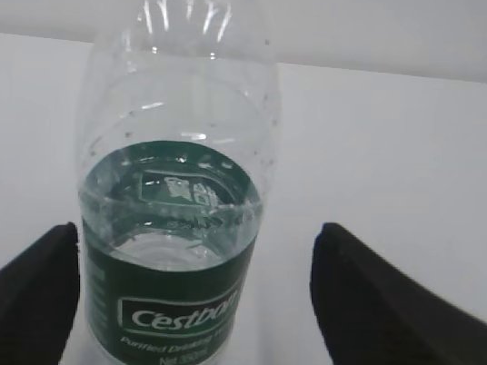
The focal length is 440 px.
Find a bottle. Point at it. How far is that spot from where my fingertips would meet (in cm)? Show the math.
Where the fingertips would meet: pixel (194, 239), depth: about 12.1 cm
Bottle: pixel (179, 113), depth: about 32.9 cm
Ahead = object depth - fingertip depth = 32.9 - 12.1 = 20.8 cm
Right of the fingertips: about -1.3 cm
Down from the fingertips: about -5.0 cm
Straight-line distance = sqrt(ahead^2 + right^2 + down^2) = sqrt(20.8^2 + (-1.3)^2 + (-5.0)^2) = 21.4 cm
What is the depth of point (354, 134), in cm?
32.6
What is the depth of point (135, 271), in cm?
12.4
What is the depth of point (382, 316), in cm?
8.2
